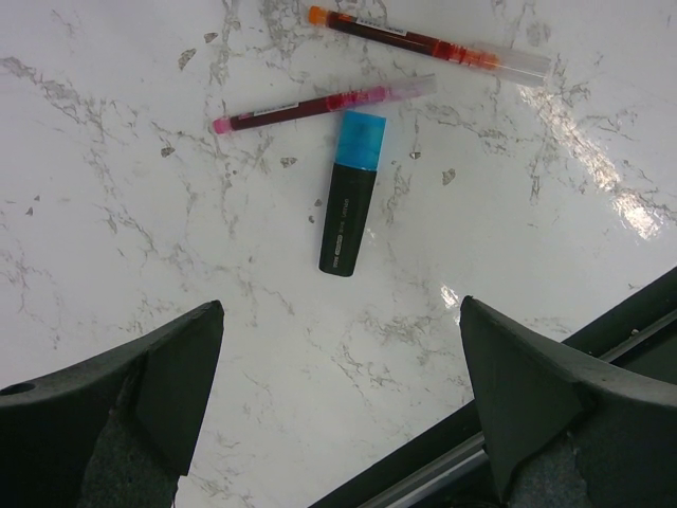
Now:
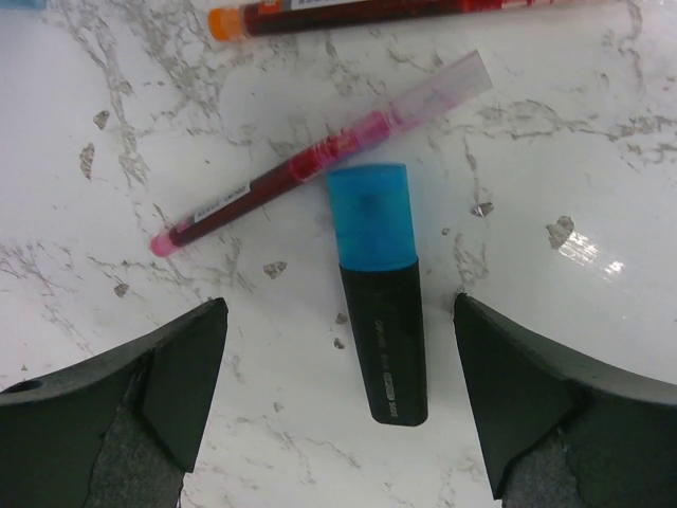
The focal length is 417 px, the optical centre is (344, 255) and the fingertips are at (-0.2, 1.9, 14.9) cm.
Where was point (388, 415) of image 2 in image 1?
[331, 265]
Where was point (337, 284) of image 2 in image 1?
[324, 179]
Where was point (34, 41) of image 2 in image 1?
out of view
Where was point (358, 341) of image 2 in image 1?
[327, 213]
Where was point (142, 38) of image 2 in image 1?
[260, 3]
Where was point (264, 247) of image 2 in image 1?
[286, 146]
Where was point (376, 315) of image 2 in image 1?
[346, 195]
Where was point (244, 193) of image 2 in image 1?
[294, 106]
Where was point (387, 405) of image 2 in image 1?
[333, 258]
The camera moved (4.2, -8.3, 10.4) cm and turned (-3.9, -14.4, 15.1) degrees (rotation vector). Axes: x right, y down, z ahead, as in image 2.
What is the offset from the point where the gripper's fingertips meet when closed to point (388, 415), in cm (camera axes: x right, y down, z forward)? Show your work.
In image 1: (331, 265)
Lens distortion: small
With the camera's turn undone = (331, 265) rotated by (3.9, 14.4, -15.1) degrees = (436, 226)
Parallax in y = 226 - 415 = -189 px
Pixels from centre = 226 - 255 = -29 px
Depth = (focal length * move down - pixels from centre * move ahead) / parallax = (417 * (-8.3) - (-29) * 10.4) / (-189) = (-3461.1 - (-301.6)) / (-189) = -3159.5 / (-189) = 16.7 cm
Right of the camera = (x - centre x) * depth / focal length = (388 - 344) * 16.7 / 417 = 1.8 cm
Down from the camera = (y - centre y) * depth / focal length = (415 - 255) * 16.7 / 417 = 6.4 cm
Offset = (right, down, depth) - fingertips = (1.8, 6.4, 16.7) - (-0.2, 1.9, 14.9) = (2.0, 4.5, 1.8) cm
Would closing now pinch that exact spot? no
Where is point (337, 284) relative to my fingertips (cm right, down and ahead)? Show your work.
In image 1: (324, 179)
Lens distortion: small
With the camera's turn undone = (324, 179) rotated by (3.9, 14.4, -15.1) degrees = (406, 142)
Parallax in y = 142 - 284 = -142 px
Pixels from centre = 142 - 255 = -113 px
Depth = (focal length * move down - pixels from centre * move ahead) / parallax = (417 * (-8.3) - (-113) * 10.4) / (-142) = (-3461.1 - (-1175.2)) / (-142) = -2285.9 / (-142) = 16.1 cm
Right of the camera = (x - centre x) * depth / focal length = (337 - 344) * 16.1 / 417 = -0.3 cm
Down from the camera = (y - centre y) * depth / focal length = (284 - 255) * 16.1 / 417 = 1.1 cm
Offset = (right, down, depth) - fingertips = (-0.3, 1.1, 16.1) - (-0.2, 1.9, 14.9) = (-0.1, -0.8, 1.2) cm
Would closing now pinch that exact spot? maybe
